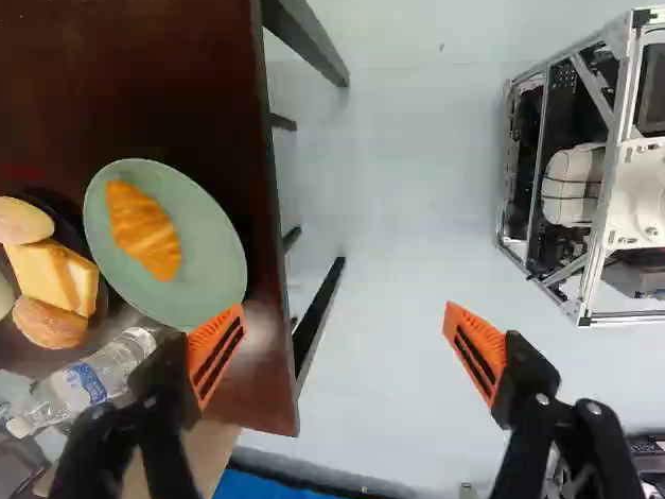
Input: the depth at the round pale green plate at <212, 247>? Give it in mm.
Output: 355 millimeters
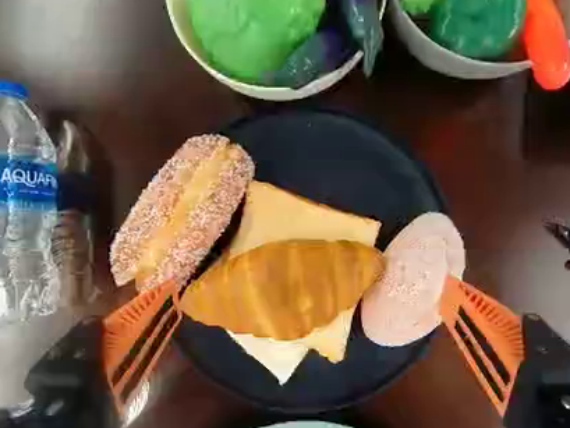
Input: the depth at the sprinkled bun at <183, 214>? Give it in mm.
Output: 239 millimeters
